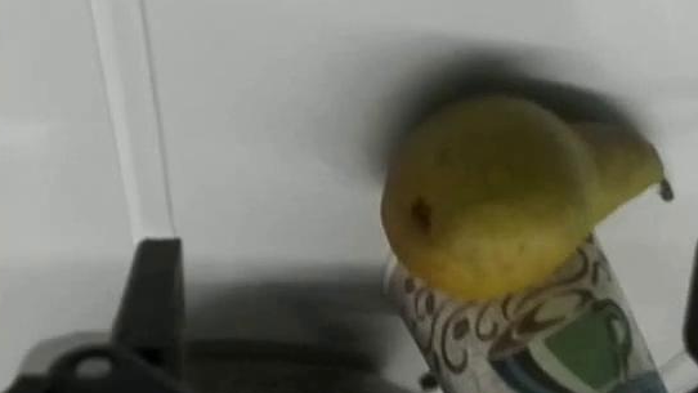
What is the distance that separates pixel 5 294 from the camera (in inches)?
12.67

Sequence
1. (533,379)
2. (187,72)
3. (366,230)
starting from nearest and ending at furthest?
(187,72), (533,379), (366,230)

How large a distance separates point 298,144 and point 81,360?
0.202 metres

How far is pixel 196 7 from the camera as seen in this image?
261 mm

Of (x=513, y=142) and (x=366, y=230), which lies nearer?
(x=513, y=142)

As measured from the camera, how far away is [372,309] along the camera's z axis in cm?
39.0

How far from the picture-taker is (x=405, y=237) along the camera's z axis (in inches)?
11.98

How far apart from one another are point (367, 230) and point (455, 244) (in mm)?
64

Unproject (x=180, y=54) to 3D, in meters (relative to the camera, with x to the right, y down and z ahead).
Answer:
(-0.049, -0.041, 0.271)

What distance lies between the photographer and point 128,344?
0.122 meters

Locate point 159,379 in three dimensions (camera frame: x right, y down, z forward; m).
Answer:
(-0.023, 0.022, 0.113)

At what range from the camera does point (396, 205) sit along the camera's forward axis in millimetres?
304

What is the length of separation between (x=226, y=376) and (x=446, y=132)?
0.426 ft

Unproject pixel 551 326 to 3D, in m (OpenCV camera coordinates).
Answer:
(0.066, 0.042, 0.319)

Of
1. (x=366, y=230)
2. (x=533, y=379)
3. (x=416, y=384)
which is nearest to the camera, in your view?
(x=533, y=379)

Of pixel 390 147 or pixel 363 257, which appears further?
pixel 363 257

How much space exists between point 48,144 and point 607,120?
7.66 inches

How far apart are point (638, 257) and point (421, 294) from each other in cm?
11.7

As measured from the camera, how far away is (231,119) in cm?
29.4

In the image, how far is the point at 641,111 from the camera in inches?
13.69

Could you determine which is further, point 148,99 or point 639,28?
point 639,28

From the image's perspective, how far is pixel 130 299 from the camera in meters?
0.132

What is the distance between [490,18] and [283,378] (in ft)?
0.516
